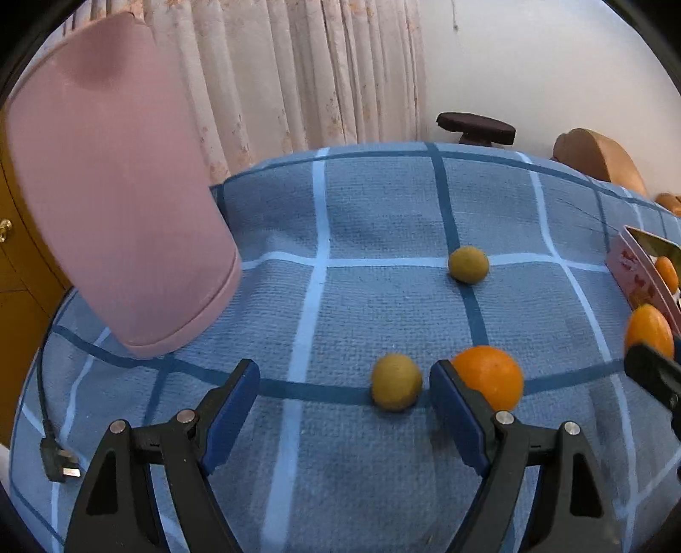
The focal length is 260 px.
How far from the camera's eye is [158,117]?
0.094m

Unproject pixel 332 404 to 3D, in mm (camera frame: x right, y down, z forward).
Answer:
(-5, 56, 122)

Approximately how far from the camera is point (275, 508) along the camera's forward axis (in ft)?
0.279

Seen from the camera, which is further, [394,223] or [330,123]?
[330,123]

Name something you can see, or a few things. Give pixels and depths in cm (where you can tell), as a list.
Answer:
- small yellow-green fruit (396, 382): 11.2 cm
- tall pink cylinder container (115, 212)

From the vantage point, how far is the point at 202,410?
0.241 ft

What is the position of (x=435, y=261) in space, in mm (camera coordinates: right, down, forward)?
(69, -24, 187)

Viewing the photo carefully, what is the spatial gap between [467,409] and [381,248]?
147 millimetres

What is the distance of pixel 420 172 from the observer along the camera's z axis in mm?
198

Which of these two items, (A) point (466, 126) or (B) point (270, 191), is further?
(A) point (466, 126)

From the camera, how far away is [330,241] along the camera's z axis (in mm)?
211

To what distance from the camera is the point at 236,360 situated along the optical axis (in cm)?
14.5

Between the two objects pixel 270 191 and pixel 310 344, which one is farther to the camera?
pixel 270 191

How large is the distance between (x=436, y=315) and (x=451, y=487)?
101 millimetres

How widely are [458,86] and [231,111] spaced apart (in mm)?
2040

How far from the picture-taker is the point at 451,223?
193 mm

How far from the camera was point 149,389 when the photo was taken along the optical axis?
133 mm

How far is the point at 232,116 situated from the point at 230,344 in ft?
2.916
